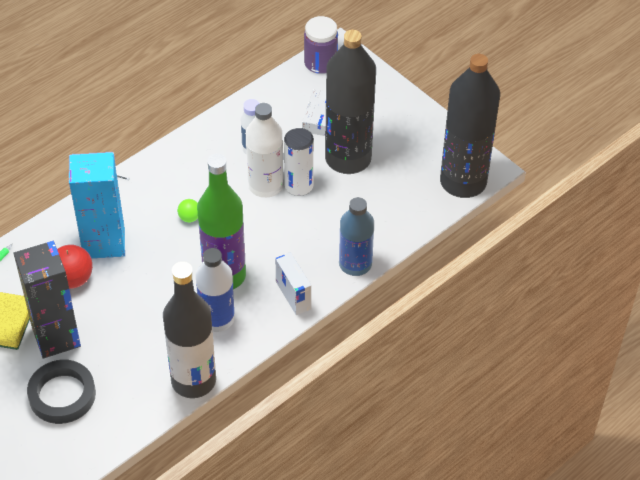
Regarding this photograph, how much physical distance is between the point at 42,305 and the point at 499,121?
5.340ft

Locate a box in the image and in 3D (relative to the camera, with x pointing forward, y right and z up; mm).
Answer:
(47, 298), at (2374, -437, -94)

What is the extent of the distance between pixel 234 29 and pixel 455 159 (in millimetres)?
1378

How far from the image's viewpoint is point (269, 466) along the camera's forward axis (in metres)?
2.05

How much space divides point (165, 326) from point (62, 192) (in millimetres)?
1292

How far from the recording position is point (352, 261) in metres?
2.57

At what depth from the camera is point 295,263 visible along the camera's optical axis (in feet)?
8.31

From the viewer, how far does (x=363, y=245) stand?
2.54 m

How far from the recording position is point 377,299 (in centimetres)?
334.1

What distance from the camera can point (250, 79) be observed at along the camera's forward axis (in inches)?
148.26

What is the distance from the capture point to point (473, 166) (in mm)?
2650

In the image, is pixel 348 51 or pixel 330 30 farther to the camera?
pixel 330 30

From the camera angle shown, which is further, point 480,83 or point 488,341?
point 480,83

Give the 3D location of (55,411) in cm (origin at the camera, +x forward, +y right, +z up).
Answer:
(240.0, -42.8, -27.8)

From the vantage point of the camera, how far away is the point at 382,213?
2694 millimetres

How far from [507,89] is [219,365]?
153.8 centimetres

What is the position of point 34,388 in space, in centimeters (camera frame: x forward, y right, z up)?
(242.6, -46.7, -24.3)

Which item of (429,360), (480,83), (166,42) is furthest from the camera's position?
(166,42)
